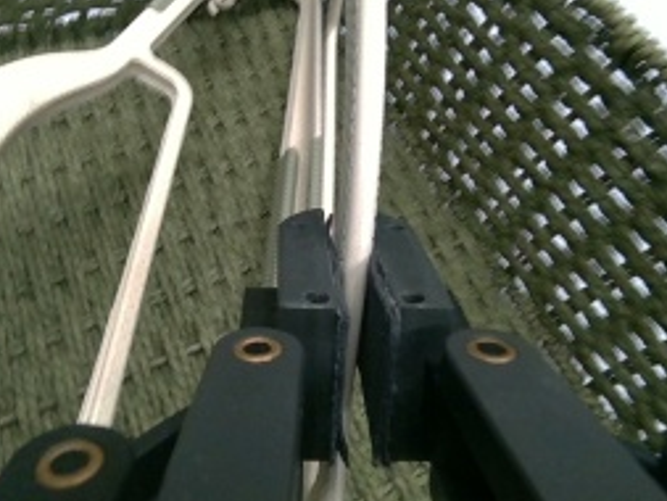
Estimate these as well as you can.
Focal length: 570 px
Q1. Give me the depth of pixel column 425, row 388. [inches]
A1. 3.2 inches.

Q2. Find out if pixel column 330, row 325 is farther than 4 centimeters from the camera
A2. Yes.

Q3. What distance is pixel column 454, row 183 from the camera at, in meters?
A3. 0.268 meters.

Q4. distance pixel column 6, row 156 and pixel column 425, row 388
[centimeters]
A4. 22.4 centimeters.

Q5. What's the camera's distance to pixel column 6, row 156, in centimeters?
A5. 23.4 centimeters.

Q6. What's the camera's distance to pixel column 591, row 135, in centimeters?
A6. 19.6 centimeters.

